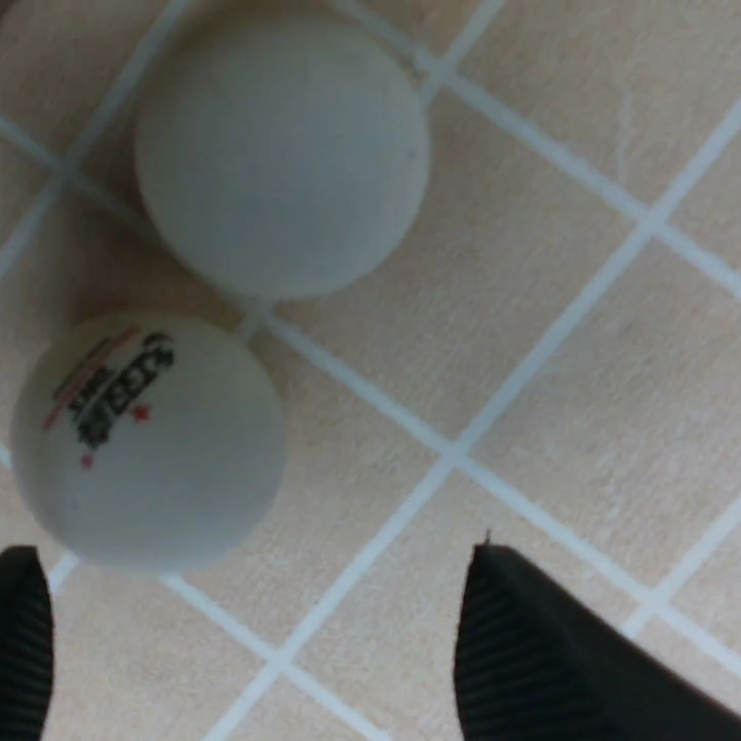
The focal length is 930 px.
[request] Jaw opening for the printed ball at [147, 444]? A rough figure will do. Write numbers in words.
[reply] four centimetres
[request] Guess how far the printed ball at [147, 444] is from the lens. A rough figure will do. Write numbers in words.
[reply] twelve centimetres
